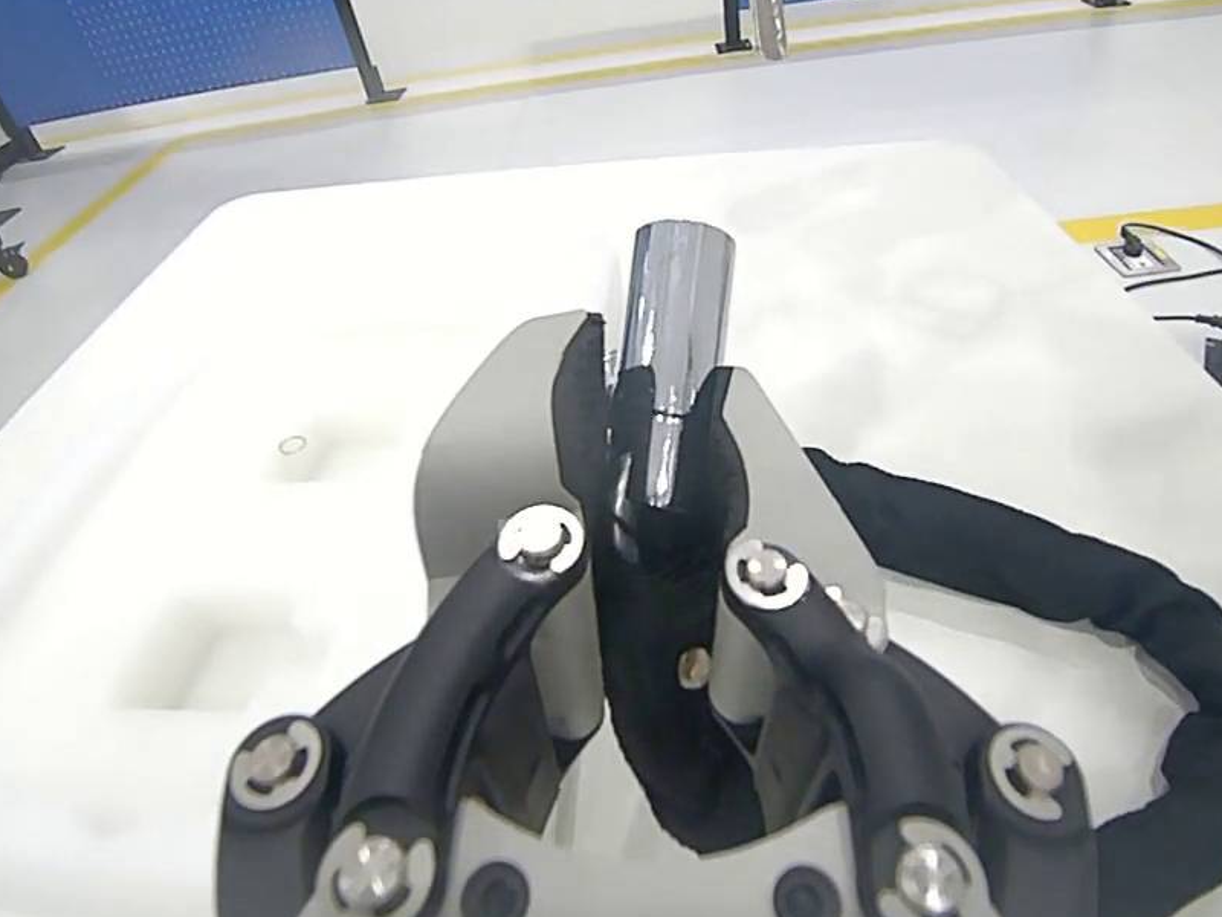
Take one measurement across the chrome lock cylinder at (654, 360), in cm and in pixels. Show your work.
True size ≈ 1.7 cm
Edge pixels: (620, 356), (714, 368)
Size in pixels = sqrt((714 - 620)^2 + (368 - 356)^2) = 95 px
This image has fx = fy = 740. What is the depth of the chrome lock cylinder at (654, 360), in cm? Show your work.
Distance from the camera = focal length * true size / size in pixels = 740 * 1.7 / 95 = 13.2 cm
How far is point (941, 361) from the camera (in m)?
0.356
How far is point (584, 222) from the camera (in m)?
0.502
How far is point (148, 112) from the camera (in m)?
2.985
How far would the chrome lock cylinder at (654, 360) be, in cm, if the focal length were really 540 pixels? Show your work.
Distance from the camera = focal length * true size / size in pixels = 540 * 1.7 / 95 = 9.7 cm
